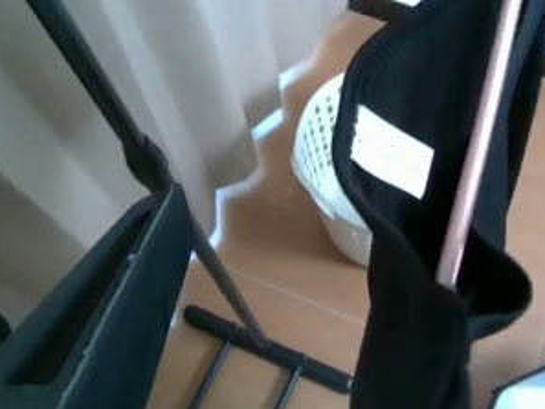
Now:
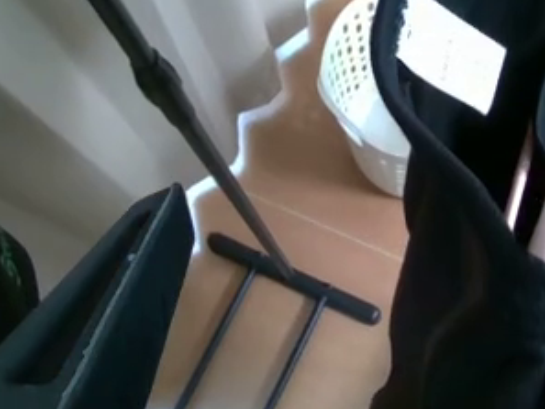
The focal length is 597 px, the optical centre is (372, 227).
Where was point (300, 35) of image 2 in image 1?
[274, 115]
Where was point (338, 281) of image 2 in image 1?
[312, 351]
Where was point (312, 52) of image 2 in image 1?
[286, 130]
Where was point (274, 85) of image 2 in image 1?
[250, 162]
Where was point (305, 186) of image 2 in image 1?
[280, 257]
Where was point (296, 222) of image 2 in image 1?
[271, 293]
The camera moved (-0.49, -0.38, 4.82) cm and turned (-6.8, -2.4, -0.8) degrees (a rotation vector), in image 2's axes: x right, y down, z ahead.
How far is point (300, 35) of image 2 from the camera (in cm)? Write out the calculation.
Match in image 1: (274, 115)
Lens distortion: small
With the camera's turn undone = (274, 115) rotated by (6.8, 2.4, 0.8) degrees = (299, 39)
Parallax in y = 39 − 35 = 4 px, too small to triangulate
Depth ≈ 144.7 cm
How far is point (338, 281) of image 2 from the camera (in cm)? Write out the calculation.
Match in image 1: (312, 351)
Lens distortion: small
With the camera's turn undone = (312, 351) rotated by (6.8, 2.4, 0.8) degrees = (337, 278)
Parallax in y = 278 − 281 = -3 px, too small to triangulate
Depth ≈ 126.5 cm
